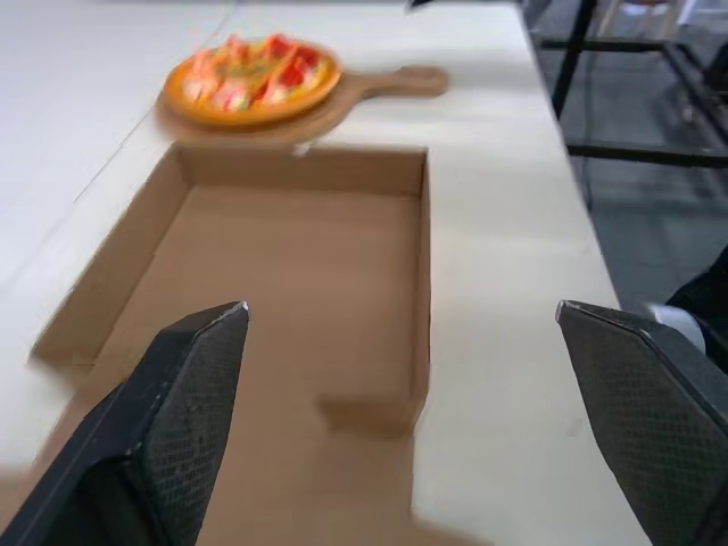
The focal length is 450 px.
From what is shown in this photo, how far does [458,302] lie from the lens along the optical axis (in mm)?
280

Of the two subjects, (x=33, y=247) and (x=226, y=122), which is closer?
(x=33, y=247)

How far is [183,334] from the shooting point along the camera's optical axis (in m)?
0.074

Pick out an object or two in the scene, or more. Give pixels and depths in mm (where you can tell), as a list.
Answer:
- tray (421, 262)
- pizza (251, 77): 433 mm

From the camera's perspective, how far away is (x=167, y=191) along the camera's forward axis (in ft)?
1.077

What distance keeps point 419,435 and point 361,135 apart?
277mm

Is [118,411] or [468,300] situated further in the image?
[468,300]

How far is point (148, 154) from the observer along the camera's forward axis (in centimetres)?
39.5

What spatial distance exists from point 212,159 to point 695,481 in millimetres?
348

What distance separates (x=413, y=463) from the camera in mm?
218

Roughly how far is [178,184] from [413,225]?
0.595ft

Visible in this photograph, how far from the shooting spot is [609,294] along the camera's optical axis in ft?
0.949

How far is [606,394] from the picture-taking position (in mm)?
81

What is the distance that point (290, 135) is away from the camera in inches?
15.67

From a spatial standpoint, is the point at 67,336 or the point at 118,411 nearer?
the point at 118,411

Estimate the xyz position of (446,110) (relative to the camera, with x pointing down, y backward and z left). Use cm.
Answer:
(-15.9, -43.7, -7.9)

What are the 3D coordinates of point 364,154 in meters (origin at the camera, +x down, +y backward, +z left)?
(-0.086, -0.320, 0.000)

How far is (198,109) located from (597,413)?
415mm
